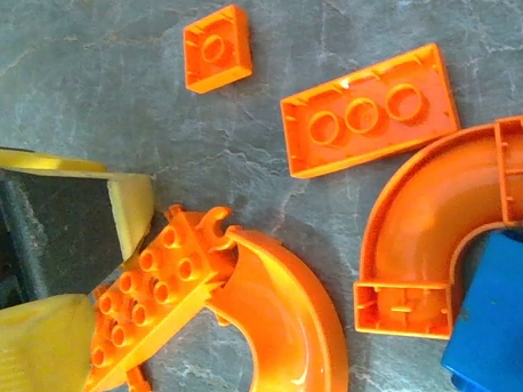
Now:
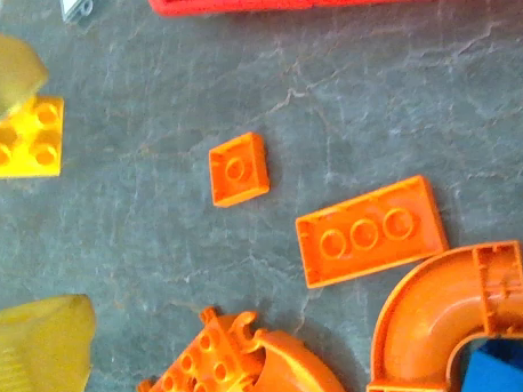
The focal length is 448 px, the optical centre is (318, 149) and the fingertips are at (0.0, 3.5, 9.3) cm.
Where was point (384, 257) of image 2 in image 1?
[383, 142]
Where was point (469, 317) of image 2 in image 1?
[484, 204]
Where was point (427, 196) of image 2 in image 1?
[440, 69]
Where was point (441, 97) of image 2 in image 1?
out of view
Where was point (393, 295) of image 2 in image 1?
[391, 184]
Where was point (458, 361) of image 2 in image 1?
[465, 255]
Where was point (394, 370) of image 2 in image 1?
[388, 266]
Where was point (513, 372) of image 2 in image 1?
out of view
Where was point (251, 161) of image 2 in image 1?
[233, 39]
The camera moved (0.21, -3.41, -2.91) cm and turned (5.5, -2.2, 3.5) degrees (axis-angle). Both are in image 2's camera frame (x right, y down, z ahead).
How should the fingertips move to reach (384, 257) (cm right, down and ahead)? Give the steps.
Same point in image 1: (383, 142)
Lens distortion: small
With the camera's turn undone = (383, 142) rotated by (-5.5, 2.2, -3.5) degrees = (402, 181)
Parallax in y = 181 - 257 = -76 px
Pixels from centre = 181 - 149 = 32 px
Depth = (focal length × move down - pixels from centre × move ahead) / parallax = (448 × (-3.41) - 32 × (-2.91)) / (-76) = (-1527.68 - (-93.12)) / (-76) = -1434.56 / (-76) = 18.9 cm
Right of the camera = (x - centre x) × depth / focal length = (384 - 318) × 18.9 / 448 = 2.8 cm
Down from the camera = (y - centre y) × depth / focal length = (257 - 149) × 18.9 / 448 = 4.6 cm
Offset = (right, down, depth) - fingertips = (2.8, 4.6, 18.9) - (0.0, 3.5, 9.3) = (2.8, 1.1, 9.6) cm
Is that point where the fingertips would close? no
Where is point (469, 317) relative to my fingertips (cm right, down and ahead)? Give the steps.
Same point in image 1: (484, 204)
Lens distortion: small
With the camera's turn undone = (484, 204) rotated by (-5.5, 2.2, -3.5) degrees = (511, 238)
Parallax in y = 238 - 317 = -79 px
Pixels from centre = 238 - 149 = 89 px
Depth = (focal length × move down - pixels from centre × move ahead) / parallax = (448 × (-3.41) - 89 × (-2.91)) / (-79) = (-1527.68 - (-258.99)) / (-79) = -1268.69 / (-79) = 16.1 cm
Right of the camera = (x - centre x) × depth / focal length = (469 - 318) × 16.1 / 448 = 5.4 cm
Down from the camera = (y - centre y) × depth / focal length = (317 - 149) × 16.1 / 448 = 6.0 cm
Offset = (right, down, depth) - fingertips = (5.4, 6.0, 16.1) - (0.0, 3.5, 9.3) = (5.4, 2.5, 6.8) cm
Is that point where the fingertips would close? no
